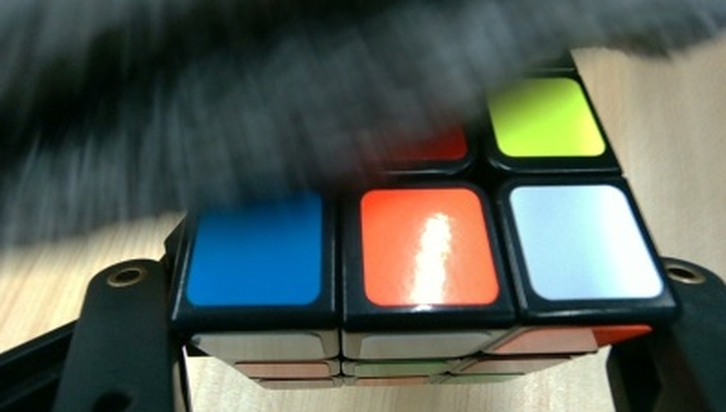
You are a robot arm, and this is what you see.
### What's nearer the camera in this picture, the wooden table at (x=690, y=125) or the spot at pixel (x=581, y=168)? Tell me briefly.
the spot at pixel (x=581, y=168)

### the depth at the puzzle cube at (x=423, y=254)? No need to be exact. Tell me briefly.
6 cm from the camera.

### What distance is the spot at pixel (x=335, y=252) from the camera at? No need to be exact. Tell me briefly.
Maybe 6 cm.

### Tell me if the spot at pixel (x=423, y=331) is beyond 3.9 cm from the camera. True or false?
true

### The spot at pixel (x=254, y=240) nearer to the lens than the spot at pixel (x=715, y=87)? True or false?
true

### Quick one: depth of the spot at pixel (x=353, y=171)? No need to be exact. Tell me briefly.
Roughly 7 cm.

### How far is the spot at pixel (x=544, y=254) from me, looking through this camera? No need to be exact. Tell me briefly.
6 cm from the camera.

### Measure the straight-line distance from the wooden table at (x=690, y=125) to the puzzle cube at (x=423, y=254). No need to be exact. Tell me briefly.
About 19 cm.

